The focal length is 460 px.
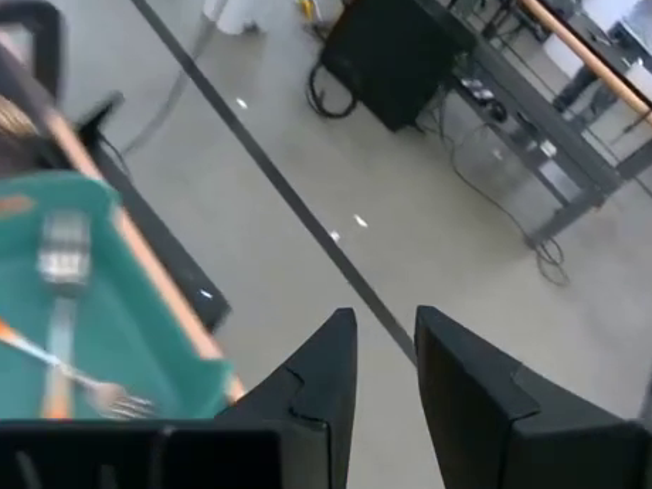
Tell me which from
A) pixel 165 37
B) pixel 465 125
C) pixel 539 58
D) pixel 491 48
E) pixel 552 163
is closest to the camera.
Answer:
pixel 165 37

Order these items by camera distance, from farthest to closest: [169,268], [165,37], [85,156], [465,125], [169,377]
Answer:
[465,125] → [165,37] → [169,268] → [85,156] → [169,377]

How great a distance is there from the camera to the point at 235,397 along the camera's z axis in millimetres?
317

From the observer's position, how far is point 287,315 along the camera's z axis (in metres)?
1.488

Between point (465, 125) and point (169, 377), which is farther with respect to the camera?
point (465, 125)

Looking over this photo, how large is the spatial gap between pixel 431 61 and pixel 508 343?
4.398 ft

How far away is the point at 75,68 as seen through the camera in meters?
1.669

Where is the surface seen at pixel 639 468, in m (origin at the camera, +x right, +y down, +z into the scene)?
(0.026, 0.019, 0.037)

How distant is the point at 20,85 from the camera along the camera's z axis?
421mm

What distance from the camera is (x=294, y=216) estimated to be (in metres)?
1.757

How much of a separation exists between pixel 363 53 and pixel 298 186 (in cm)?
87.8

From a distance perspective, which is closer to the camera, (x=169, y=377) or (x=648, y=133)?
(x=169, y=377)

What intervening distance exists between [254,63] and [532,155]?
5.090 feet

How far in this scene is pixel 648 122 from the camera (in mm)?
1842

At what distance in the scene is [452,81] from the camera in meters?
2.424

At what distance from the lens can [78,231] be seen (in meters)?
0.364

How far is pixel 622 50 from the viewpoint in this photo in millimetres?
2263

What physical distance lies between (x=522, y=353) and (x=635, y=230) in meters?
2.124

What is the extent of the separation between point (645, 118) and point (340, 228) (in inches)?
53.15

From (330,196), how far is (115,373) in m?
1.611

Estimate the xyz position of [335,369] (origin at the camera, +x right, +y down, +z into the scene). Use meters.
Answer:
(0.002, 0.020, 0.073)

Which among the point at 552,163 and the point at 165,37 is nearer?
the point at 165,37

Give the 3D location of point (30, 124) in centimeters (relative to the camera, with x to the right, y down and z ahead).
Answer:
(-25.8, -10.5, 41.1)
